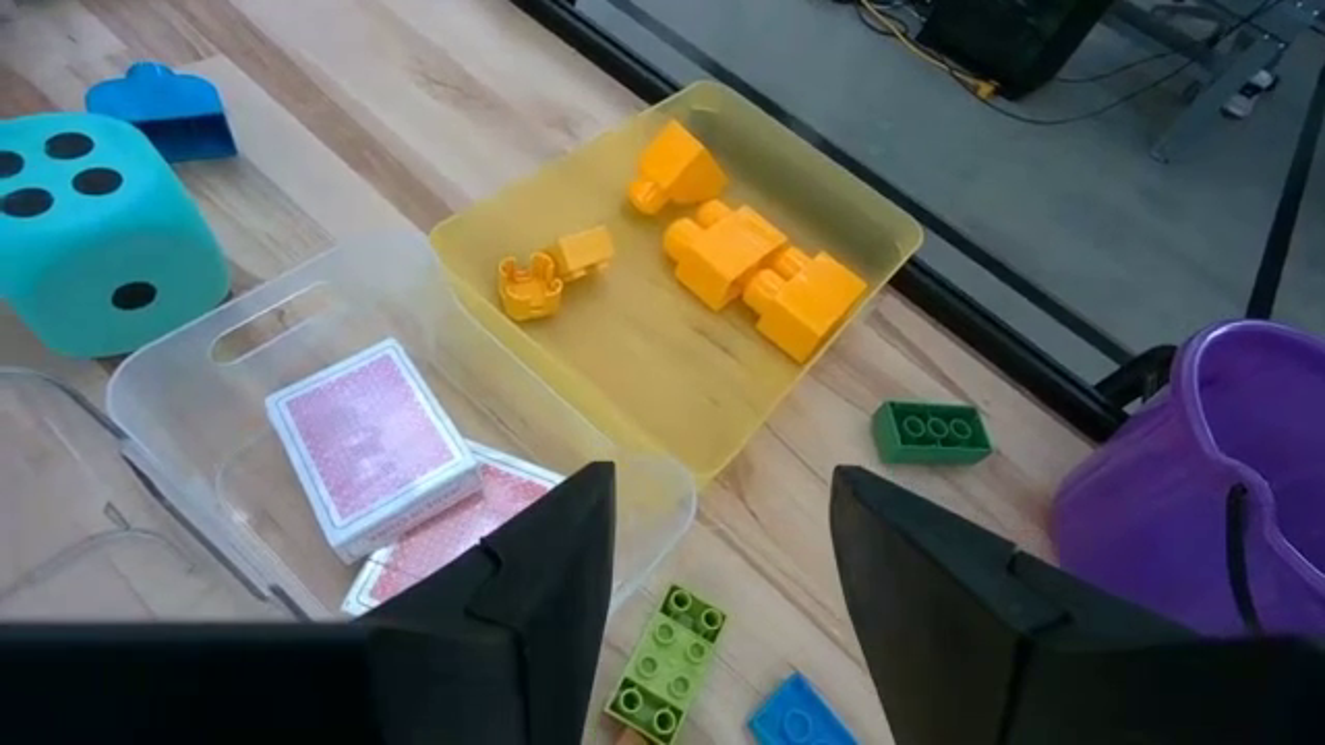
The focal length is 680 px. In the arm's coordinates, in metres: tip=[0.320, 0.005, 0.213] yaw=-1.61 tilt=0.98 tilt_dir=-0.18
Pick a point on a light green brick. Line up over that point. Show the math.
Light green brick: at (667, 663)
Spot straight below the gripper: (577, 710)
Gap right in the image ≈ 0.036 m
Gap up in the image ≈ 0.017 m
Image right, in the arm's axes = (cos(yaw), sin(yaw)) = (cos(-1.61), sin(-1.61)) = (-0.039, -0.999)
Image up, in the arm's axes = (-sin(yaw), cos(yaw)) = (0.999, -0.039)
Move = gap right × image right + gap up × image up = 0.036 × (-0.039, -0.999) + 0.017 × (0.999, -0.039) = (0.016, -0.037) m
Goal = tip + move = (0.320, 0.005) + (0.016, -0.037) = (0.336, -0.032) m
Distance to move = √(0.016² + (-0.037)²) = 0.040 m
Lined up before the move (within 0.02 m)? 0.040 ≥ 0.02, so no
